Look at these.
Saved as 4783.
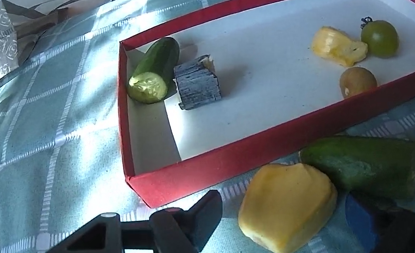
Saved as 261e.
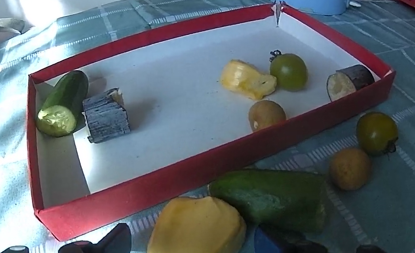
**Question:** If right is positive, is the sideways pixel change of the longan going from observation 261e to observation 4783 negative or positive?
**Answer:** positive

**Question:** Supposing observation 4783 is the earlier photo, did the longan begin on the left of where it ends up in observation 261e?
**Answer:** no

